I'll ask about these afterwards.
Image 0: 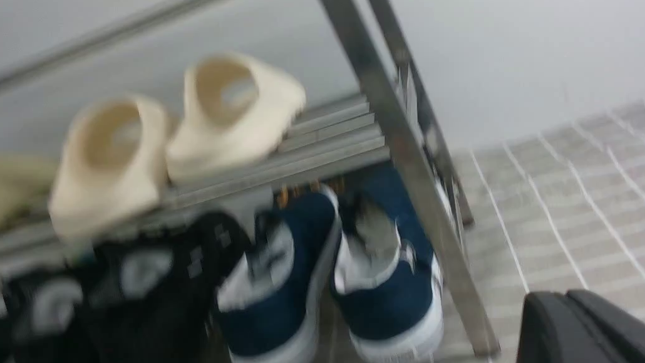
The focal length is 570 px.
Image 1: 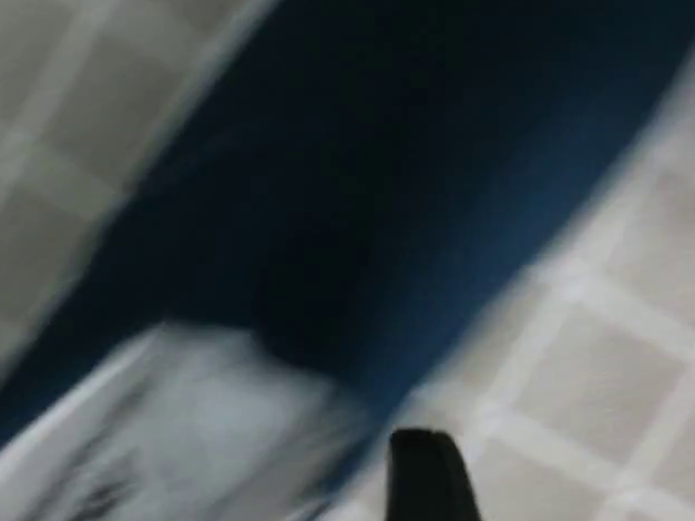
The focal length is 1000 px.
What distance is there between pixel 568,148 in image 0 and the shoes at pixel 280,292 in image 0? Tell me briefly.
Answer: It's about 41.8 centimeters.
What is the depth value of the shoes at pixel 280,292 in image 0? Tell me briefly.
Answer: Somewhere near 45.2 centimeters.
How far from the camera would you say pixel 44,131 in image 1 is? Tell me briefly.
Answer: 24.2 centimeters or so.
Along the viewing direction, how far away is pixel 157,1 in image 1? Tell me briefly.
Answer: Looks like 24.1 centimeters.
